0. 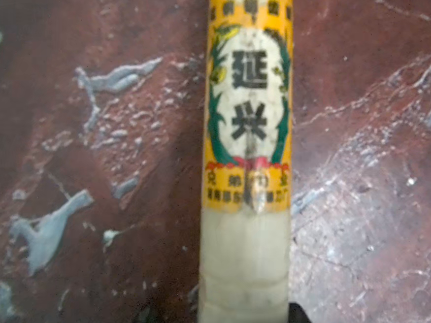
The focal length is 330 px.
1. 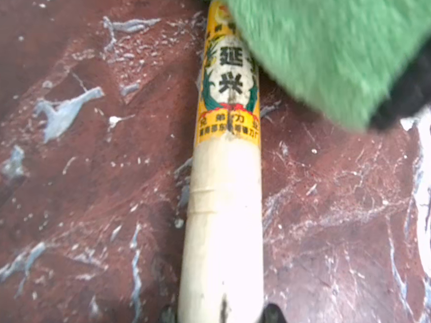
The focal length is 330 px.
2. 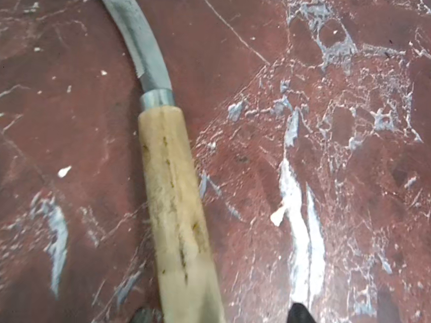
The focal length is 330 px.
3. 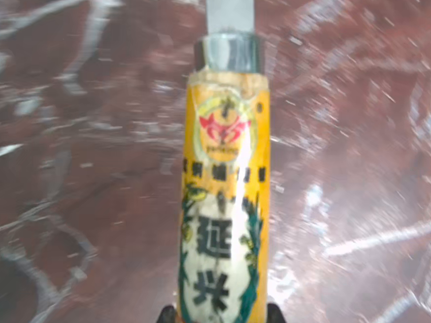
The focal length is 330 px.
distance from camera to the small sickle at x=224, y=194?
~6.7cm.

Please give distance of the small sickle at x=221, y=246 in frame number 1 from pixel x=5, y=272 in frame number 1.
~6.3cm.

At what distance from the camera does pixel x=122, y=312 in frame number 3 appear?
~20.3cm.

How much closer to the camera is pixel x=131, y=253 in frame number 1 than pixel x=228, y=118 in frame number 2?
6.3cm.

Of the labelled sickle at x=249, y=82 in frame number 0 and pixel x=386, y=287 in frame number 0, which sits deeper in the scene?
Pixel x=386, y=287 in frame number 0.

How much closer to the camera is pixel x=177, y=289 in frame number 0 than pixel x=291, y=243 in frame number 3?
10.3cm.

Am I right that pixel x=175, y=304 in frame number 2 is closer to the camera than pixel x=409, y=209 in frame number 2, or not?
Yes.

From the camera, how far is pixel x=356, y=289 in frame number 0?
~10.9cm.

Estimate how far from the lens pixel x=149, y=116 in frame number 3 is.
~20.1cm.

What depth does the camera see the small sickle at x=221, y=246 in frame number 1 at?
~9.2cm.

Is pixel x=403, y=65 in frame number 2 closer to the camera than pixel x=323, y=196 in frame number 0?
No.

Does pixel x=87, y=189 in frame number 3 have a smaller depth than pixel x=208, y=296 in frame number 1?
No.

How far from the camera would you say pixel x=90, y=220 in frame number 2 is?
~14.8cm.

